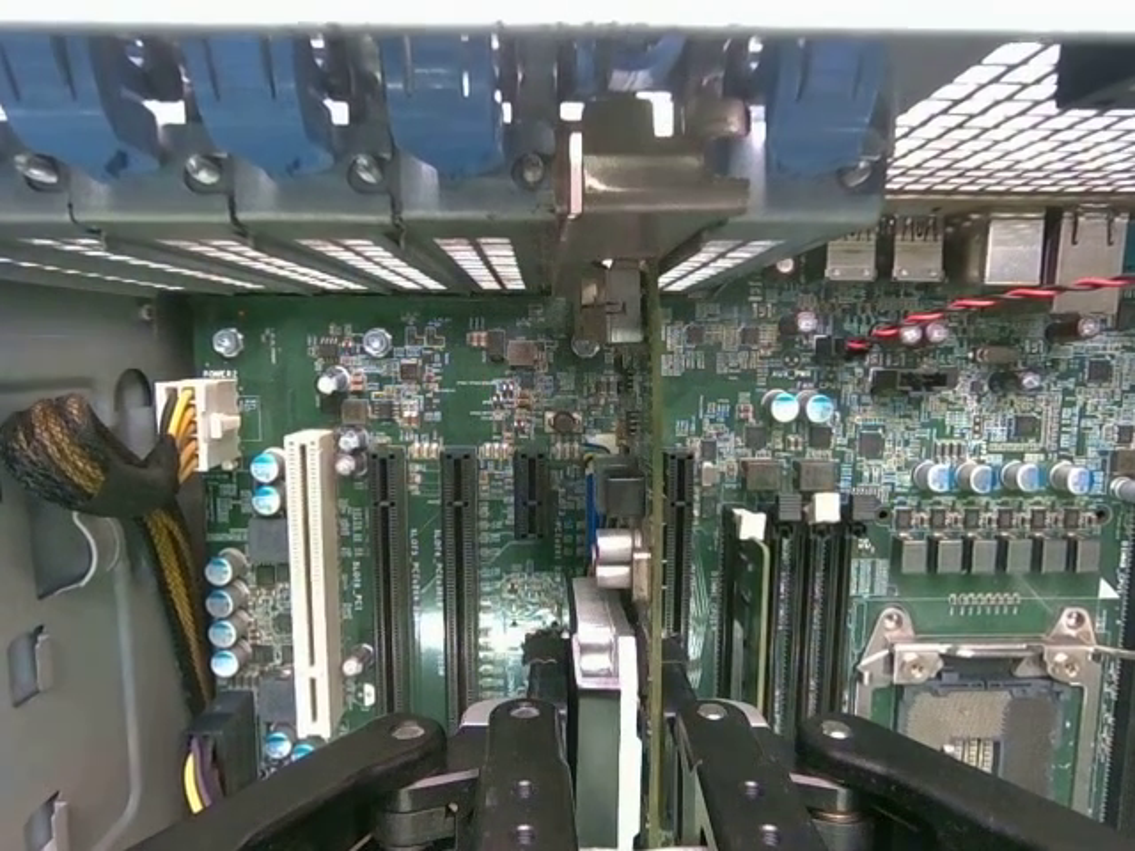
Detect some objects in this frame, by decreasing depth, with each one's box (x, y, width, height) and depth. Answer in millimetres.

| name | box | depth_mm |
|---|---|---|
| green motherboard | [195, 262, 940, 555] | 205 |
| blue capacitor | [264, 729, 30, 32] | 201 |
| blue capacitor | [1000, 461, 41, 32] | 198 |
| blue capacitor | [209, 640, 43, 39] | 198 |
| black PCIe slot | [440, 447, 39, 282] | 198 |
| blue capacitor | [204, 580, 44, 39] | 196 |
| blue capacitor | [204, 548, 44, 39] | 196 |
| black PCIe slot | [513, 447, 39, 94] | 196 |
| blue capacitor | [798, 390, 37, 36] | 195 |
| black PCIe slot | [367, 447, 50, 266] | 195 |
| black PCIe slot | [663, 449, 32, 200] | 193 |
| blue capacitor | [252, 486, 32, 32] | 193 |
| blue capacitor | [248, 447, 38, 37] | 191 |
| white PCI slot | [284, 429, 60, 310] | 187 |
| white power connector | [154, 378, 87, 94] | 181 |
| black cable bundle | [0, 394, 213, 322] | 130 |

